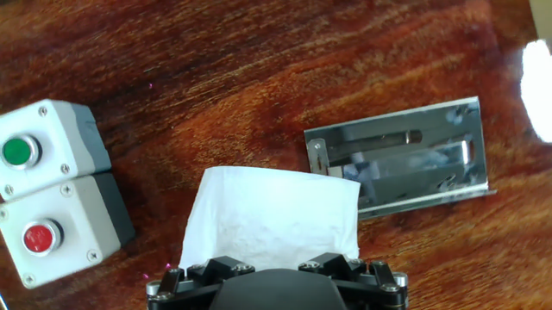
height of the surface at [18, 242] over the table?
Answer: about 8.6 cm
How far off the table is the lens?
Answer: about 40.7 cm
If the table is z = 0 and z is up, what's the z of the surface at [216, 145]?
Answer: about 0.0 cm
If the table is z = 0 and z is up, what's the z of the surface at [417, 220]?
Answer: about 0.0 cm
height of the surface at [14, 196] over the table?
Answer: about 7.8 cm
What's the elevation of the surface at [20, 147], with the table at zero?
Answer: about 8.5 cm
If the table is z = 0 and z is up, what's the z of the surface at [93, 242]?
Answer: about 8.3 cm
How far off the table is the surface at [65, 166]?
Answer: about 7.2 cm
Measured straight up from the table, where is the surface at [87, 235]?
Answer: about 8.4 cm
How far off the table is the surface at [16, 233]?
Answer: about 8.6 cm
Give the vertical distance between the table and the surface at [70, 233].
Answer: about 8.4 cm
